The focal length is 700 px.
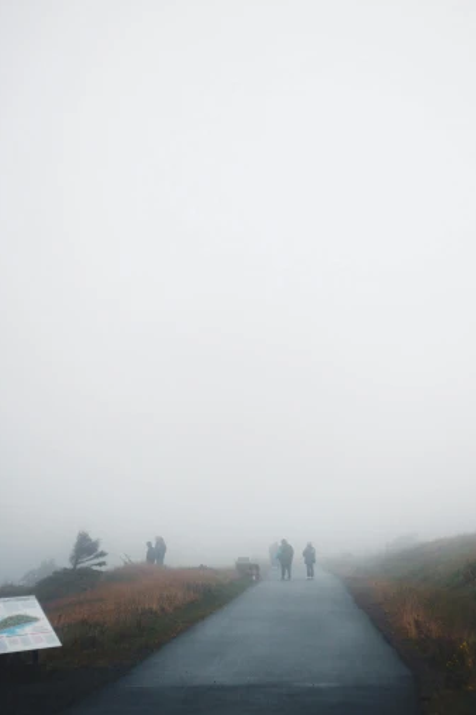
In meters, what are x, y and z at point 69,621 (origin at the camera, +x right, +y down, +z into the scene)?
(-5.48, 8.66, 22.69)

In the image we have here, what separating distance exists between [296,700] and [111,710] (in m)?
3.36

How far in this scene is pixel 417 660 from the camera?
1590 cm

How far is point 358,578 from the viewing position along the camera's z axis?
45207mm

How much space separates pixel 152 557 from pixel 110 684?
4059cm

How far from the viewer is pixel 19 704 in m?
12.6

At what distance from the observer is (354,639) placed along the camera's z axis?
19512mm

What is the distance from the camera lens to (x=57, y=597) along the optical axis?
39162mm

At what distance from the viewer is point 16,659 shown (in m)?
16.1

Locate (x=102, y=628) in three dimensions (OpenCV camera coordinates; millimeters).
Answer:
(-4002, 8040, 20491)

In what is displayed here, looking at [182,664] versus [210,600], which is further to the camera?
[210,600]

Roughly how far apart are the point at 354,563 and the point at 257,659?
196 feet

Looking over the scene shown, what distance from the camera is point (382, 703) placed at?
1214 centimetres

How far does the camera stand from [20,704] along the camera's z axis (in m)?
12.6

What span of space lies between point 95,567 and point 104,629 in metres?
27.4

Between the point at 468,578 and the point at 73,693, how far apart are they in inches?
697

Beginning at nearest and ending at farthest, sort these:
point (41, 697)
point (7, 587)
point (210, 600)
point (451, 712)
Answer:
point (451, 712) → point (41, 697) → point (210, 600) → point (7, 587)

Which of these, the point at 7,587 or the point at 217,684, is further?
the point at 7,587

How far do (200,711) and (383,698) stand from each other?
3.32 metres

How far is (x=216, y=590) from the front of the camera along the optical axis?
111 feet

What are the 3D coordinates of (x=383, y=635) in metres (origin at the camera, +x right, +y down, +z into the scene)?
(4.23, 8.10, 19.98)

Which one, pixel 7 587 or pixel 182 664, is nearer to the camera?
pixel 182 664

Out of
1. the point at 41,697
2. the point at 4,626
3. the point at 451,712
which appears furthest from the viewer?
the point at 4,626
